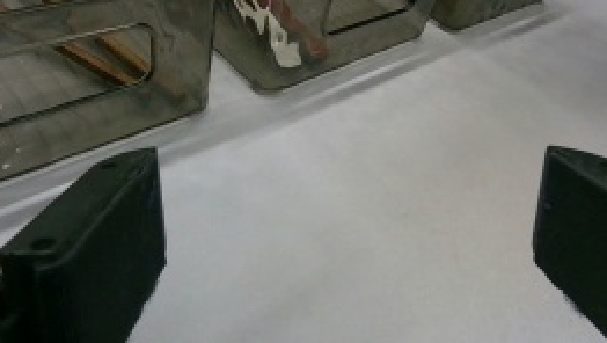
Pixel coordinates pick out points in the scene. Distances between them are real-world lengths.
The straight-line distance between the spot at pixel (371, 75) and the spot at pixel (462, 17) is 10.6 cm.
The distance of the spot at pixel (110, 98) from the spot at pixel (297, 121) is about 9.8 cm.
Of the spot at pixel (508, 325) and the spot at pixel (371, 75), the more remote from the camera is the spot at pixel (371, 75).
